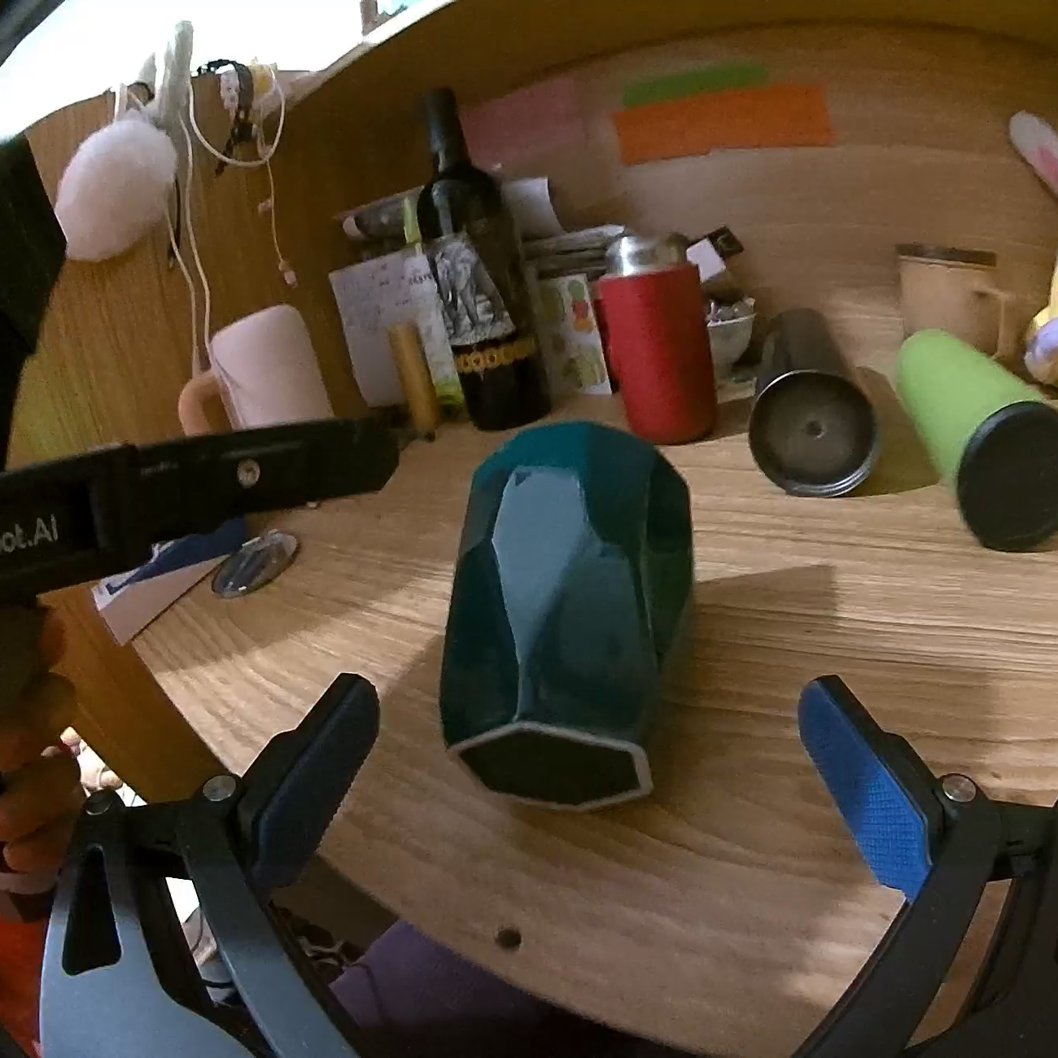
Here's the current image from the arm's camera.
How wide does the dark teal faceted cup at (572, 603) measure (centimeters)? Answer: It's about 5.5 centimeters across.
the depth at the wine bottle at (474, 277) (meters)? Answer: It's 0.328 meters away.
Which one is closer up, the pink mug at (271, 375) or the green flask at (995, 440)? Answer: The green flask is closer.
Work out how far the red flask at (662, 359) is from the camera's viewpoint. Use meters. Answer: It's 0.276 meters away.
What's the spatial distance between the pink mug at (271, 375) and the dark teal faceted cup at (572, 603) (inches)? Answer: Straight line: 12.8 inches.
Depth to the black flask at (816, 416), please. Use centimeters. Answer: Looks like 21.1 centimeters.
